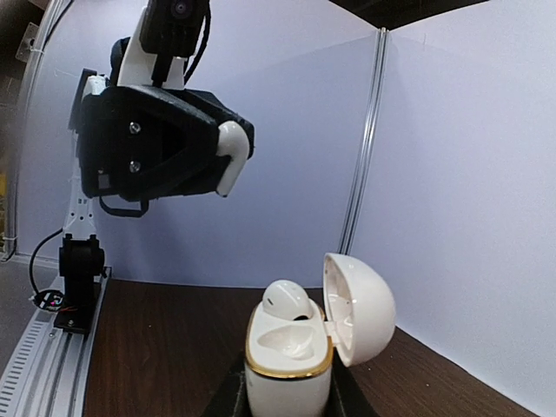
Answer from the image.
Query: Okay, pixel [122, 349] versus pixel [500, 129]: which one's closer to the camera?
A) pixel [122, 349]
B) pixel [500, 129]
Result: A
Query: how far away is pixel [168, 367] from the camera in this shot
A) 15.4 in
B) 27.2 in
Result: A
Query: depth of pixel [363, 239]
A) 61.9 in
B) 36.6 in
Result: B
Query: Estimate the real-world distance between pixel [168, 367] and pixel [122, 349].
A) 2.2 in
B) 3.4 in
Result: B
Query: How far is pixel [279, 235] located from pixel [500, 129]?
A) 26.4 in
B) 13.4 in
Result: A
